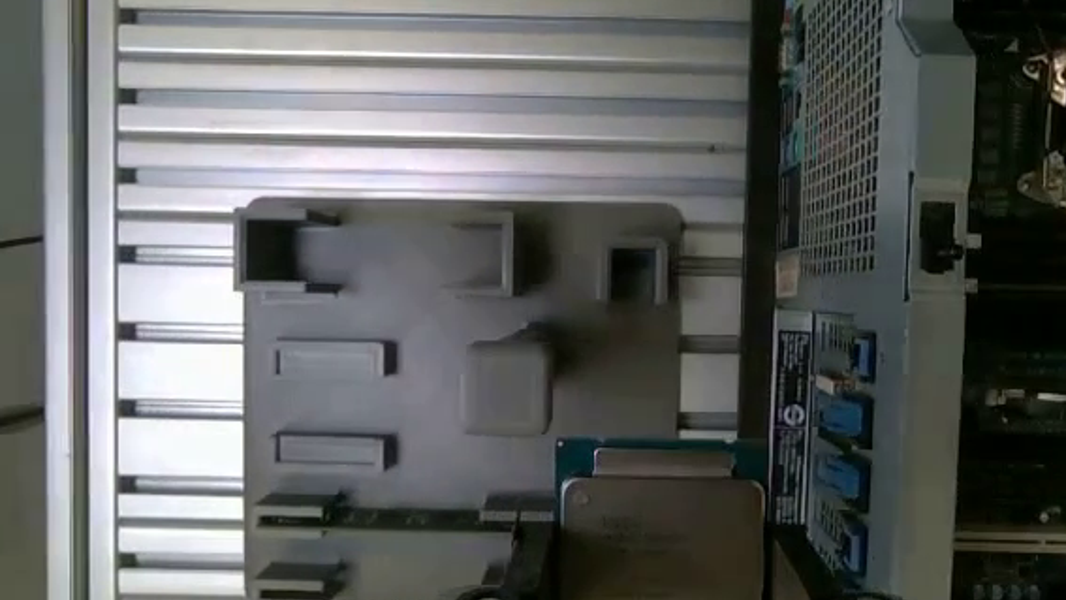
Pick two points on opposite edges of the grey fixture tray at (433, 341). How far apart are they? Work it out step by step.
True size ≈ 21.6 cm
Opposite edges: (247, 403), (677, 403)
Apparent size = 677 - 247 = 430 px
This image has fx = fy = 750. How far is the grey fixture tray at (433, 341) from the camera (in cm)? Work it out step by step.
Distance from the camera = focal length · true size / apparent size = 750 · 21.6 / 430 = 37.7 cm
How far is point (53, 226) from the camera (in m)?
0.374
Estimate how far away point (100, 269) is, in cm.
37.6
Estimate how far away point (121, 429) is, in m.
0.380
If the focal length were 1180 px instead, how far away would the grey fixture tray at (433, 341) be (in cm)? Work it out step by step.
Distance from the camera = focal length · true size / apparent size = 1180 · 21.6 / 430 = 59.3 cm
